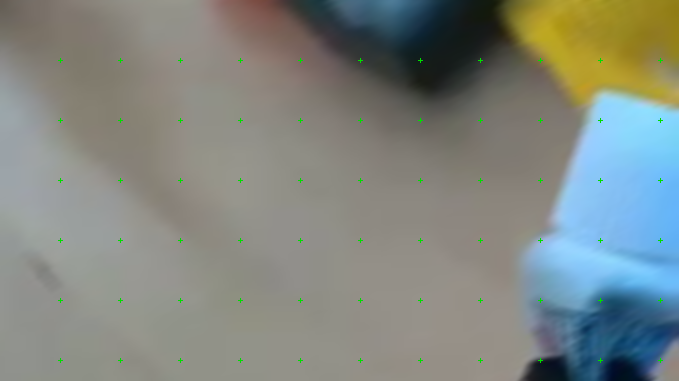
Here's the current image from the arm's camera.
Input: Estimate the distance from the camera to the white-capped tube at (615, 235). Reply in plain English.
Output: In this image, the depth of the white-capped tube at (615, 235) is roughly 10.1 centimetres.
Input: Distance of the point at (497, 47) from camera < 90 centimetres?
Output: Yes.
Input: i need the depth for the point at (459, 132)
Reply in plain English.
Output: The estimated depth of the point at (459, 132) from the camera is 33.1 centimetres.
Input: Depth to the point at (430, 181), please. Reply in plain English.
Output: The distance from the camera to the point at (430, 181) is 32.2 centimetres.
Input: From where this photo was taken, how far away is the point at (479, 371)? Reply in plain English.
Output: The camera is separated from the point at (479, 371) by 26.1 centimetres.
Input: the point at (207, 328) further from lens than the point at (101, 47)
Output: No.
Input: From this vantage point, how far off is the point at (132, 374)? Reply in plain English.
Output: In camera coordinates, the point at (132, 374) has a depth of 33.1 centimetres.
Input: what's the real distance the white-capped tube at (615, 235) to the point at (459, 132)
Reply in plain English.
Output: The point at (459, 132) lies at a distance from the white-capped tube at (615, 235) of about 23.3 centimetres.
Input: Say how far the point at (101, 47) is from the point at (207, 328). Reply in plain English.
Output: The point at (207, 328) lies at a distance from the point at (101, 47) of about 22.3 centimetres.
